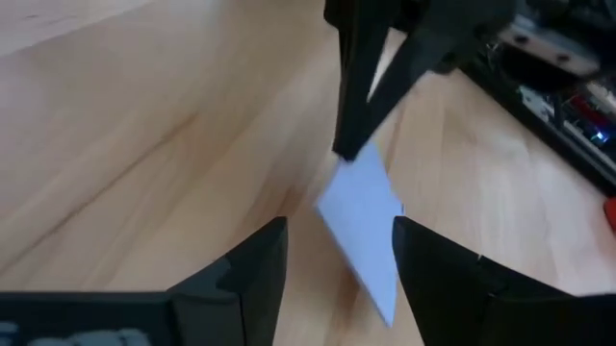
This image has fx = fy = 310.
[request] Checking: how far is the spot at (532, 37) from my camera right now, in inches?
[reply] 5 in
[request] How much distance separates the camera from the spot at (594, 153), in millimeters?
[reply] 493 mm
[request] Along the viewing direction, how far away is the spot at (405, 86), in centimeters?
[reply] 12 cm
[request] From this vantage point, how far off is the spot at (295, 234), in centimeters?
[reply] 16 cm
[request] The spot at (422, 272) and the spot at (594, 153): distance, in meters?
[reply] 0.59 m
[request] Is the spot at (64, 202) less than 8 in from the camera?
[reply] yes
